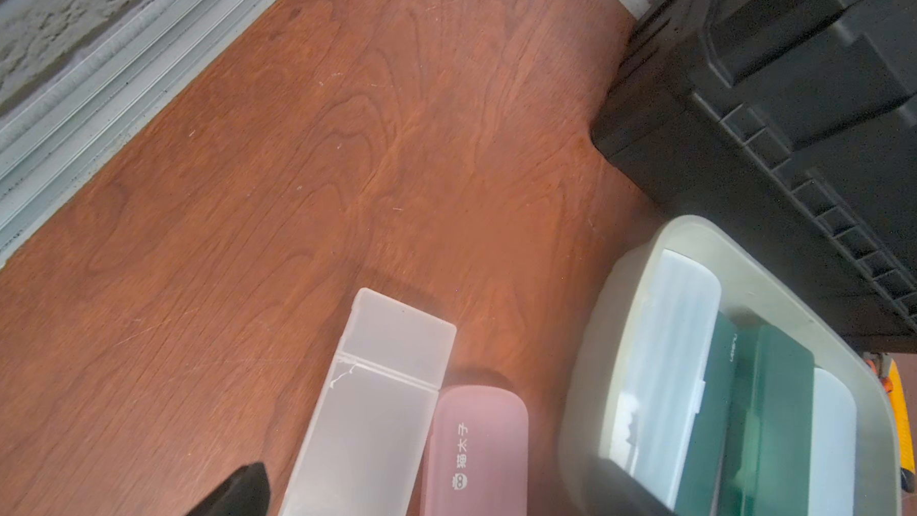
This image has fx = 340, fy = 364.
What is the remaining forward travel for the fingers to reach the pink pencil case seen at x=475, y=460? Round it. approximately 9 cm
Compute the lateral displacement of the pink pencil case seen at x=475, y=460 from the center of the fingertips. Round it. right: 3 cm
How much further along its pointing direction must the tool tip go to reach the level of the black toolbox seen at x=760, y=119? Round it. approximately 21 cm
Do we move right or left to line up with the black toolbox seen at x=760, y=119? right
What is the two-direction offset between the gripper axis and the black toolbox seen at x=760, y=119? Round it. right: 24 cm; up: 7 cm
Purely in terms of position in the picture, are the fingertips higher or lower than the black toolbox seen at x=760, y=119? lower
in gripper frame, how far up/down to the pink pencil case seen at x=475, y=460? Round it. down: 12 cm
